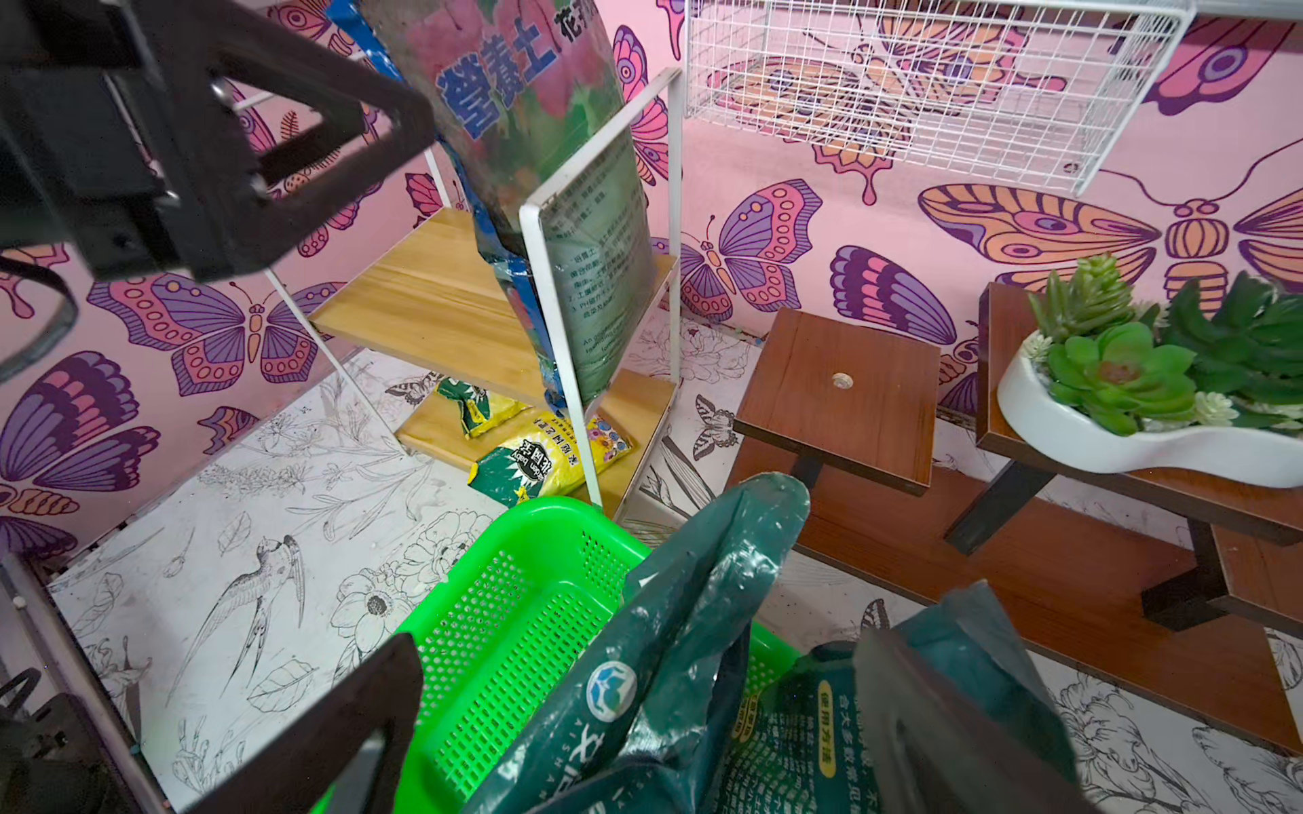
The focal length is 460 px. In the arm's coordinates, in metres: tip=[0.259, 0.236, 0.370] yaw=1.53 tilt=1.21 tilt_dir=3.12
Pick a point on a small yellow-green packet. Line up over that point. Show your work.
Small yellow-green packet: pixel (531, 464)
Spot straight below the gripper: (653, 736)
Error right in the picture ≈ -0.129 m
Error up in the picture ≈ 0.250 m
Picture right, in the arm's axes = (cos(yaw), sin(yaw)) = (cos(1.53), sin(1.53)) = (0.041, 0.999)
Picture up, in the arm's axes = (-sin(yaw), cos(yaw)) = (-0.999, 0.041)
Move = error right × picture right + error up × picture up = -0.129 × (0.041, 0.999) + 0.250 × (-0.999, 0.041) = (-0.255, -0.119) m
New position = tip + move = (0.259, 0.236) + (-0.255, -0.119) = (0.004, 0.117) m
Length of the move = √((-0.255)² + (-0.119)²) = 0.281 m
Lined up before the move (within 0.02 m)? 0.281 ≥ 0.02, so no
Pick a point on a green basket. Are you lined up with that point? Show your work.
Green basket: pixel (504, 625)
Spot straight below the gripper: (653, 736)
Error right in the picture ≈ -0.146 m
Error up in the picture ≈ 0.119 m
Picture right, in the arm's axes = (cos(yaw), sin(yaw)) = (cos(1.53), sin(1.53)) = (0.041, 0.999)
Picture up, in the arm's axes = (-sin(yaw), cos(yaw)) = (-0.999, 0.041)
Move = error right × picture right + error up × picture up = -0.146 × (0.041, 0.999) + 0.119 × (-0.999, 0.041) = (-0.125, -0.141) m
New position = tip + move = (0.259, 0.236) + (-0.125, -0.141) = (0.134, 0.095) m
Length of the move = √((-0.125)² + (-0.141)²) = 0.188 m
Lined up (within 0.02 m)? 0.188 ≥ 0.02, so no
